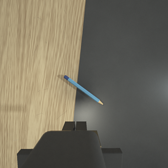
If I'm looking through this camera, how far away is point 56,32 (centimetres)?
roughly 18 centimetres
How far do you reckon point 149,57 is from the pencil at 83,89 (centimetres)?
roughly 15 centimetres
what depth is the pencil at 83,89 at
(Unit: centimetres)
roughly 18 centimetres
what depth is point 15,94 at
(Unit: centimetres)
roughly 19 centimetres
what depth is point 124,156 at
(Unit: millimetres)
roughly 193 millimetres
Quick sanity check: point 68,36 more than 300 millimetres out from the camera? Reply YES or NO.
NO
